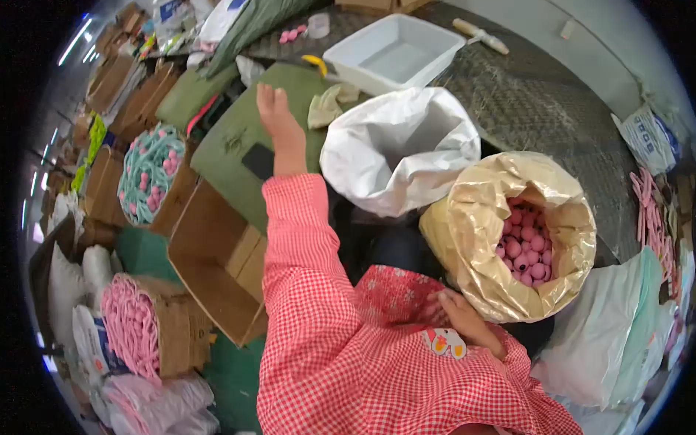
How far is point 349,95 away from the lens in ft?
1.943

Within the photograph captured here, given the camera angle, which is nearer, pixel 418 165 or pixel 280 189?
pixel 280 189

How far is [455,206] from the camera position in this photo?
0.320 meters

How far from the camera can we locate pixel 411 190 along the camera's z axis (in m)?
0.503

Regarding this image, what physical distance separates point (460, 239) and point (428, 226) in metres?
0.208

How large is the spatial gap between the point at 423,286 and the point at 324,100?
0.570m

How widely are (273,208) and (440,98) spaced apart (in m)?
0.434

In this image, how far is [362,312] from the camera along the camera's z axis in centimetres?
49.1

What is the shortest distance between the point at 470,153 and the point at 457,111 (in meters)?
0.106

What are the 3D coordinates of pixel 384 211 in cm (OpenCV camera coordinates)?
(8.2, -1.4, 50.0)

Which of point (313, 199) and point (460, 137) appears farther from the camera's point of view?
point (460, 137)

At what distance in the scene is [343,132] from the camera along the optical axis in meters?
0.502

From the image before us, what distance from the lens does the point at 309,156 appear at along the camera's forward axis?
0.583m

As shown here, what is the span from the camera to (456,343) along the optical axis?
28.8 centimetres

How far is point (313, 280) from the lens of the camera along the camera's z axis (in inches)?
11.18

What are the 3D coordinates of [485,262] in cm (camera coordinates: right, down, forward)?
(21.4, 7.0, 30.1)

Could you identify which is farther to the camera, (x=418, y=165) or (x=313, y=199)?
(x=418, y=165)

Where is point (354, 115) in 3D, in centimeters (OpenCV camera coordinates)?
(1.2, -24.1, 49.9)

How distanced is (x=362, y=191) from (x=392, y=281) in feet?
0.691

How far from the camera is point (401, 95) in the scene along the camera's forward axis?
1.549 feet

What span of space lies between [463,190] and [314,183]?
0.235 meters
